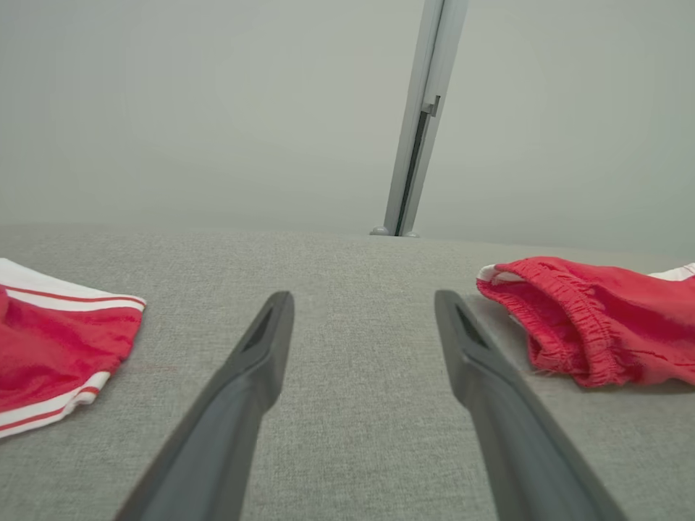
The garment at 618,326 has a depth from the camera of 217 mm.
When the metal post at 416,122 and the surface at 596,294 are compared by distance to the camera, the closer is the surface at 596,294.
As the crow flies, the garment at 618,326 to the metal post at 416,122 is 529 mm.
From the camera's viewpoint, the closer of the surface at 584,382 and the surface at 246,354 is the surface at 246,354.
